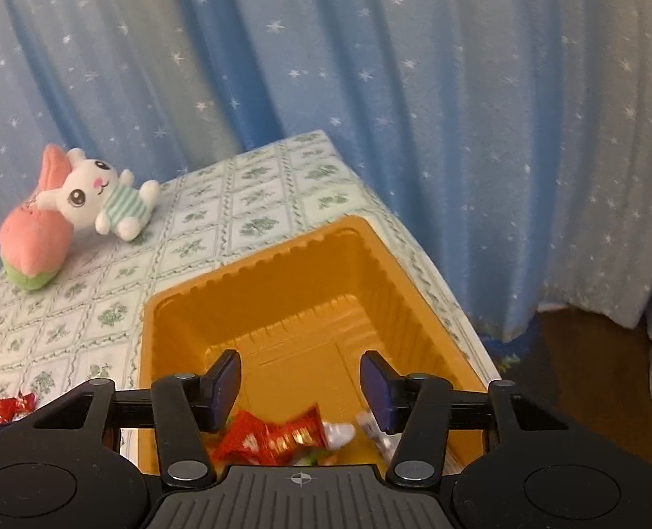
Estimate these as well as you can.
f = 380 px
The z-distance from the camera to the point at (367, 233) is 13.0in.
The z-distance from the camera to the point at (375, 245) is 12.4in.
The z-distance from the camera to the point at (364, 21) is 25.1in.
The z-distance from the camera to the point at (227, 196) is 23.3in.
